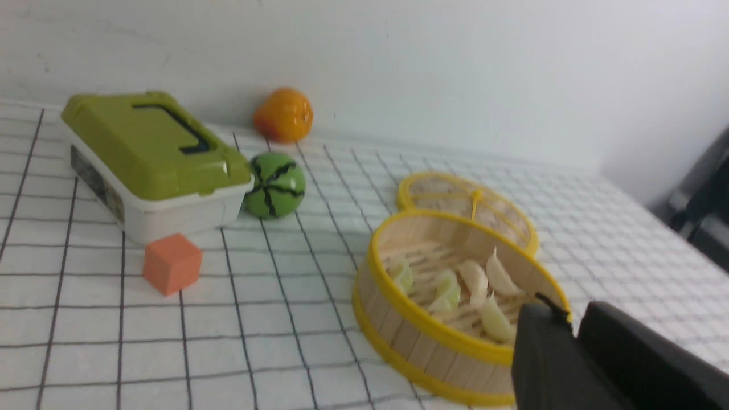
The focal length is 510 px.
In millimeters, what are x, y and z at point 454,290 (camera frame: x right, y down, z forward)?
(95, 87, 566)

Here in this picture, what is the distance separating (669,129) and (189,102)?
105.3cm

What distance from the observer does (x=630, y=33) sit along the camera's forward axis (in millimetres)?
976

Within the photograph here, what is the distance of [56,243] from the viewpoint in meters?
0.491

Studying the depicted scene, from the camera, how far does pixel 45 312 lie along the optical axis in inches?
16.56

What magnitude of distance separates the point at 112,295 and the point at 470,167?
731mm

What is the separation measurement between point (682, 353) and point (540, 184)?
1.033 meters

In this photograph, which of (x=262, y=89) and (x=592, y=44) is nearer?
(x=262, y=89)

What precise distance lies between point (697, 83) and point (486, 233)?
2.671ft

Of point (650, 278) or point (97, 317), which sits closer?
point (97, 317)

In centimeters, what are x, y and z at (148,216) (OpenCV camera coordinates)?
(-21.2, 0.5, 49.9)

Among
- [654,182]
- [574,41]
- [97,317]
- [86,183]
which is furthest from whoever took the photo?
[654,182]

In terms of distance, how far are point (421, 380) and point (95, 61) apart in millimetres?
592

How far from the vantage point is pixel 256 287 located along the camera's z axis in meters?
0.531

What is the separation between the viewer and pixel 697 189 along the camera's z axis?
1.320 metres

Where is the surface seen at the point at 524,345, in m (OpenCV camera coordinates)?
(0.032, 0.028, 0.107)

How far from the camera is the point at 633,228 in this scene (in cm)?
103.7

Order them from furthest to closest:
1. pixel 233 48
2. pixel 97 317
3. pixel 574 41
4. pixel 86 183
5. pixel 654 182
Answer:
pixel 654 182 → pixel 574 41 → pixel 233 48 → pixel 86 183 → pixel 97 317

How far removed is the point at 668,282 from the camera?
878mm

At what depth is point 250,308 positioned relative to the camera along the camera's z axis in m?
0.502

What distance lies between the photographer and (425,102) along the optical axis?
0.918 meters

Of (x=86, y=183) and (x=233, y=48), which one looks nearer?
(x=86, y=183)

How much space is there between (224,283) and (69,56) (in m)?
0.405
